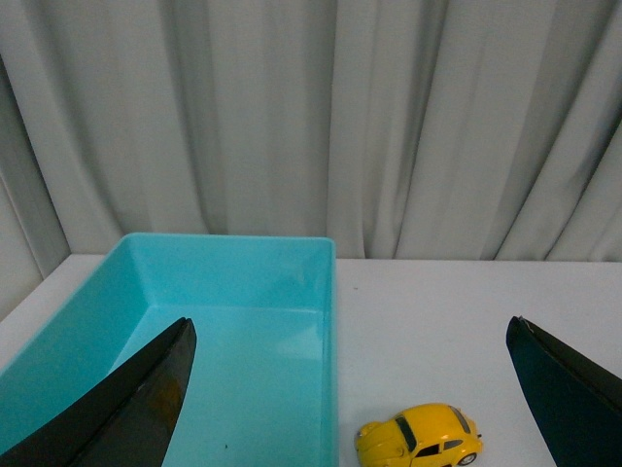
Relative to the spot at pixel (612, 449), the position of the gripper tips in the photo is higher.
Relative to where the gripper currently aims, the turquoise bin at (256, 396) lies 2.4 inches left and 9.9 inches down.
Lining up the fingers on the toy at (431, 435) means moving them 3.3 inches right and 8.3 inches down.
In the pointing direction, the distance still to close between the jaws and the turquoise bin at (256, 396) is 6.8 inches.
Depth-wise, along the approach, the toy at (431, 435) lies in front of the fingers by 4.1 inches.
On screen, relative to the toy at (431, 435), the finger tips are higher.
